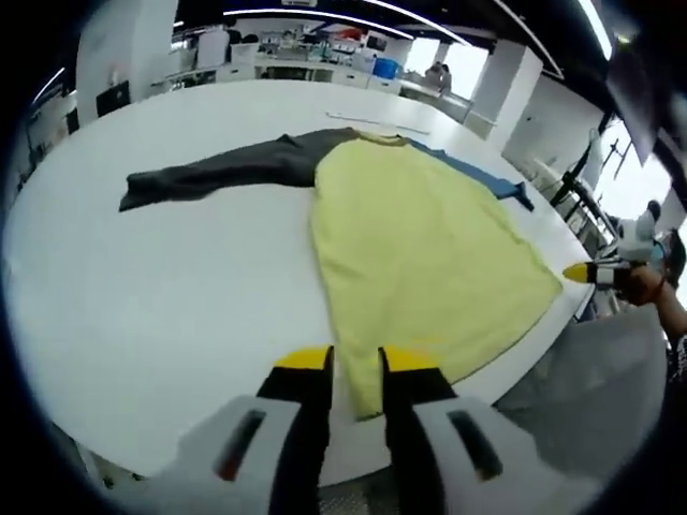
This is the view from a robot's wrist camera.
<question>Which has the lower depth value, the white tabletop at x=161, y=289 or the spot at pixel x=279, y=74? Tell me briefly.</question>
<answer>Should be the white tabletop at x=161, y=289.</answer>
<question>How far does the spot at pixel x=481, y=268 lie from the point of view of this shot? Tell me briefly.</question>
<answer>24.1cm or so.</answer>
<question>Estimate depth: the spot at pixel x=274, y=229. Tell me briefly.</question>
<answer>About 20.6cm from the camera.</answer>
<question>How far is the spot at pixel x=167, y=201 away from the spot at pixel x=414, y=369? Tell me briefly.</question>
<answer>Estimated: 28.8cm.</answer>
<question>How much distance separates the camera from the spot at pixel x=494, y=384? Tell me briefly.</question>
<answer>Estimated at 14.9cm.</answer>
<question>From the camera's point of view, which is nearer: the spot at pixel x=167, y=201 or the spot at pixel x=414, y=369? Tell me briefly.</question>
<answer>Going with the spot at pixel x=414, y=369.</answer>
<question>Estimate the distance between the camera and the spot at pixel x=514, y=343. Tell me briefly.</question>
<answer>The depth is 18.2cm.</answer>
